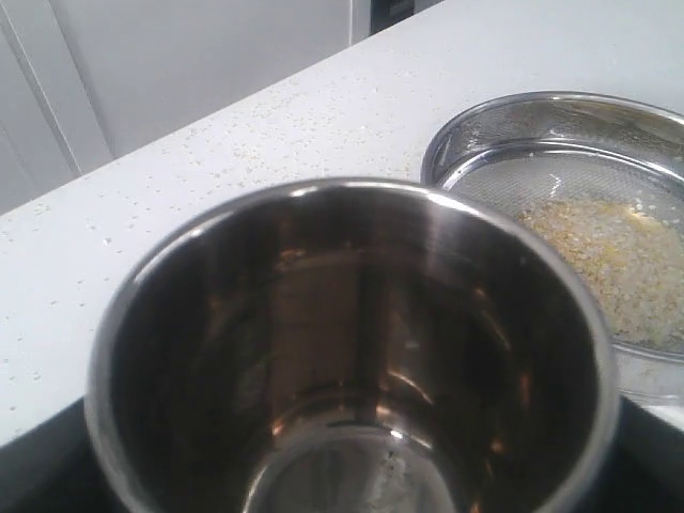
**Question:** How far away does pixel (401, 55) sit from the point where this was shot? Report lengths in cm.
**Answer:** 48.3

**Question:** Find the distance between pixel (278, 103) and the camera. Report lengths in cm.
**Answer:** 43.2

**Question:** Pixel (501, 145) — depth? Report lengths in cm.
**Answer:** 36.6

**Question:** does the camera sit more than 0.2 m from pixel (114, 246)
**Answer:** yes

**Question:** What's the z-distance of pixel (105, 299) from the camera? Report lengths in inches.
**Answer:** 11.9

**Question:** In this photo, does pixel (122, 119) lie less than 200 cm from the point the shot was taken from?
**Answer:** yes

